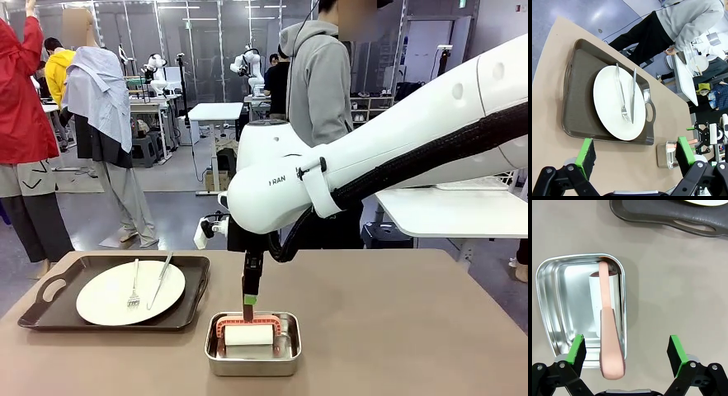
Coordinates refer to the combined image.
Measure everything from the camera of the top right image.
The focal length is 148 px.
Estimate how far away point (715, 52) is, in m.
2.14
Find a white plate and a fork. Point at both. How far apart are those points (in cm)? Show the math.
White plate: pixel (609, 102), depth: about 45.4 cm
Fork: pixel (624, 110), depth: about 49.6 cm
Gap in the image plane: about 5.0 cm
Depth gap = 49.6 - 45.4 = 4.2 cm
Distance = sqrt(gap in the image plane^2 + depth gap^2) = sqrt(5.0^2 + 4.2^2) = 6.5 cm
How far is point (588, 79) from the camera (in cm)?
42.1
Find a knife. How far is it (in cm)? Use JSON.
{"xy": [633, 96], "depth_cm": 55.1}
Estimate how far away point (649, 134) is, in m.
0.58
